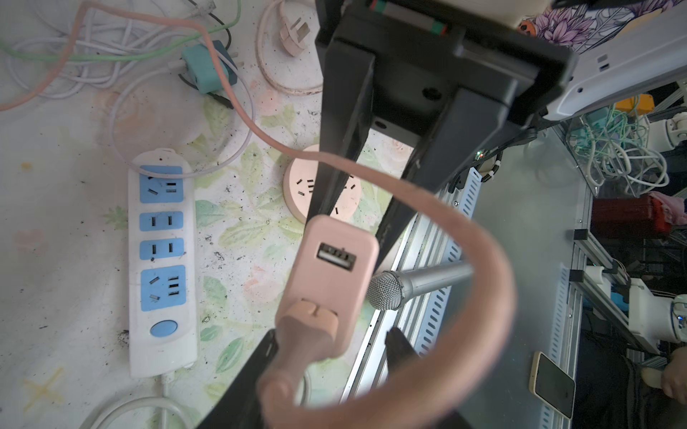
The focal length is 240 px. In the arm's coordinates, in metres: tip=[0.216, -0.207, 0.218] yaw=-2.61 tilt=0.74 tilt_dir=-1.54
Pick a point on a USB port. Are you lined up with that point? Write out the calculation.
USB port: at (337, 256)
Going straight down, the gripper lands at: (260, 283)
Error right in the image ≈ -0.008 m (measured in the arm's xy plane; from this camera angle, the point appears right of the landing spot)
Error up in the image ≈ 0.032 m
Image right, in the arm's axes = (cos(yaw), sin(yaw)) = (cos(-2.61), sin(-2.61)) = (-0.862, -0.507)
Image up, in the arm's axes = (-sin(yaw), cos(yaw)) = (0.507, -0.862)
Move = error right × image right + error up × image up = -0.008 × (-0.862, -0.507) + 0.032 × (0.507, -0.862) = (0.023, -0.024) m
Target = tip + move = (0.216, -0.207) + (0.023, -0.024) = (0.239, -0.231) m
Distance to move = √(0.023² + (-0.024)²) = 0.033 m
Lined up (within 0.02 m)? 0.033 ≥ 0.02, so no
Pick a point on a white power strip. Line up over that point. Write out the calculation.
White power strip: at (163, 307)
Going straight down, the gripper lands at: (260, 283)
Error right in the image ≈ -0.089 m
Error up in the image ≈ -0.013 m
Image right, in the arm's axes = (cos(yaw), sin(yaw)) = (cos(-2.61), sin(-2.61)) = (-0.862, -0.507)
Image up, in the arm's axes = (-sin(yaw), cos(yaw)) = (0.507, -0.862)
Move = error right × image right + error up × image up = -0.089 × (-0.862, -0.507) + (-0.013) × (0.507, -0.862) = (0.070, 0.056) m
Target = tip + move = (0.216, -0.207) + (0.070, 0.056) = (0.286, -0.151) m
Distance to move = √(0.070² + 0.056²) = 0.090 m
Lined up before the move (within 0.02 m)? 0.090 ≥ 0.02, so no
